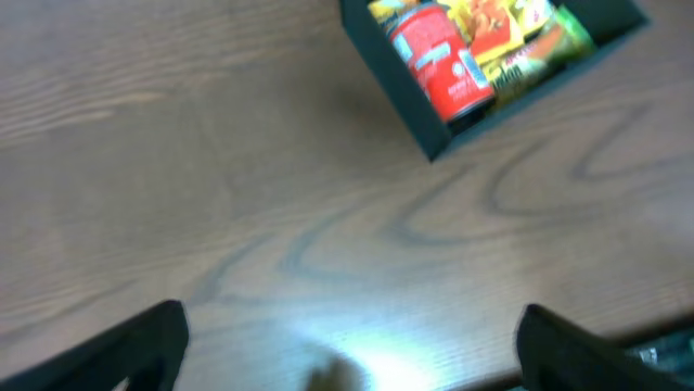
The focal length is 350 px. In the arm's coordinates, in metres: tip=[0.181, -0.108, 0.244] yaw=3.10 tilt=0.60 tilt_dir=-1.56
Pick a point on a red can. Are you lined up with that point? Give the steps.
Red can: pixel (425, 37)
Where the gripper would land if lowered straight down: (356, 266)
Error right in the picture: about 0.059 m
Error up in the picture: about 0.198 m
Picture right, in the arm's axes = (cos(yaw), sin(yaw)) = (cos(3.10), sin(3.10)) = (-0.999, 0.042)
Picture up, in the arm's axes = (-sin(yaw), cos(yaw)) = (-0.042, -0.999)
Move = error right * picture right + error up * picture up = 0.059 * (-0.999, 0.042) + 0.198 * (-0.042, -0.999) = (-0.067, -0.195) m
Target = tip + move = (0.181, -0.108) + (-0.067, -0.195) = (0.114, -0.303) m
Distance to move = sqrt((-0.067)^2 + (-0.195)^2) = 0.206 m
Lined up (within 0.02 m)? 0.206 >= 0.02, so no
